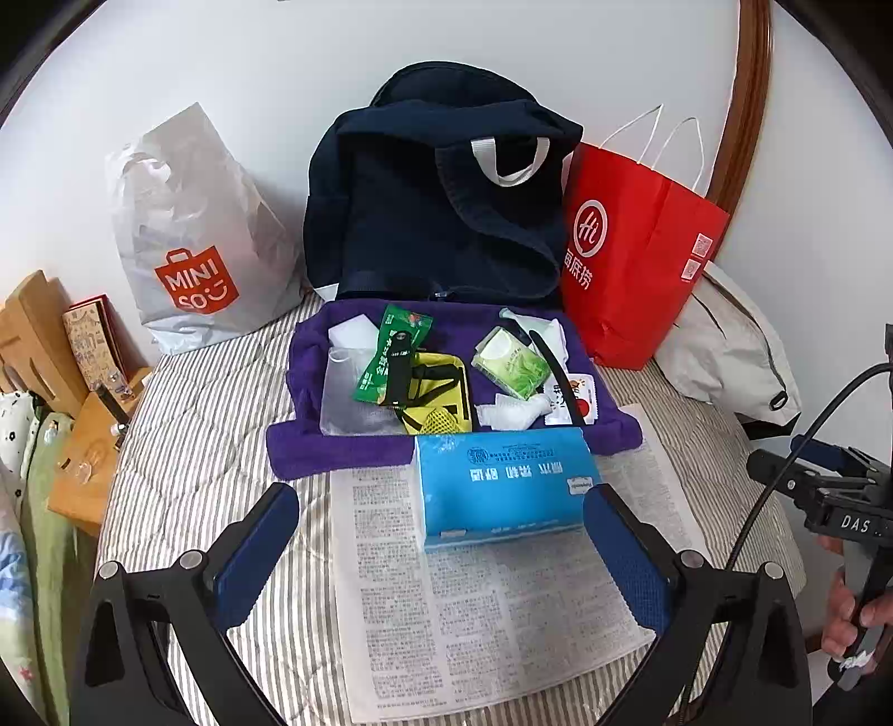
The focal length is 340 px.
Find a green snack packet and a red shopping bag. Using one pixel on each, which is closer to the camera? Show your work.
Green snack packet: at (503, 359), depth ≈ 37.0 cm
Red shopping bag: at (643, 235), depth ≈ 31.5 cm
Comparison: 31.5 < 37.0
Answer: red shopping bag
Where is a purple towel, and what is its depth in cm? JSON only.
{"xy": [299, 452], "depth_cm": 28.5}
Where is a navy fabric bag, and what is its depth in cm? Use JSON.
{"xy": [417, 213], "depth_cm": 43.6}
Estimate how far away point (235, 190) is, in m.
0.270
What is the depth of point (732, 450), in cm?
37.3
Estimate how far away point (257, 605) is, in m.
0.209
